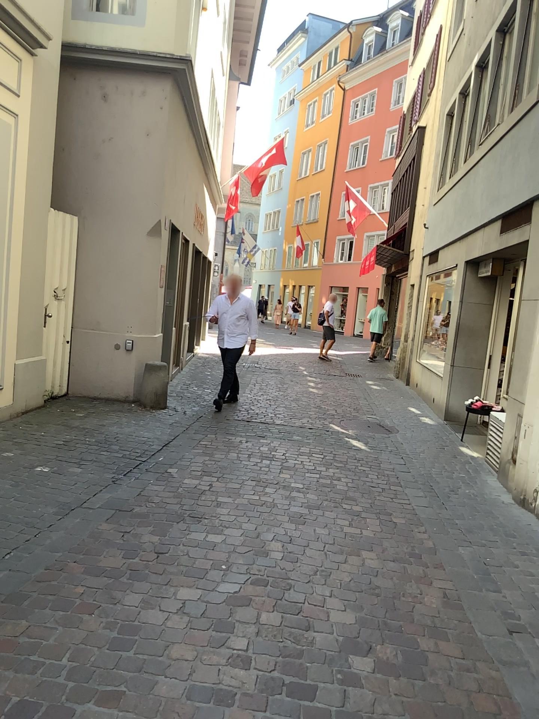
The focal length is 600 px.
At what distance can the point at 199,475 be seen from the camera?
470cm

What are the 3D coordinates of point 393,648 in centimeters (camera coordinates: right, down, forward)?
(52, 123, 253)

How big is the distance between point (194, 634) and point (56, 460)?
2611 mm

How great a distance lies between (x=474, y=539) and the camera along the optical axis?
3.97 m

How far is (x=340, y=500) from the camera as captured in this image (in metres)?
4.45

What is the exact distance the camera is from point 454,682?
2.35m

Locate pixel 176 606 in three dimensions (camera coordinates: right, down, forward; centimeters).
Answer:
(-42, 111, 267)

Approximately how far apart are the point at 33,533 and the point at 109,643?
1227 mm

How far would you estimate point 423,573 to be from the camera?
3.35 meters

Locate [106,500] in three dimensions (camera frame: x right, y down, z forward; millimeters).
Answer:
(-1088, 945, 3971)

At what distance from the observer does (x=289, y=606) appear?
9.09 feet

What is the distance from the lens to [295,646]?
2.46 m

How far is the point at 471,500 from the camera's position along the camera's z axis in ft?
15.8

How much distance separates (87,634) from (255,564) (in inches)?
40.0

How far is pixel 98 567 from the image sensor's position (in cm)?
300
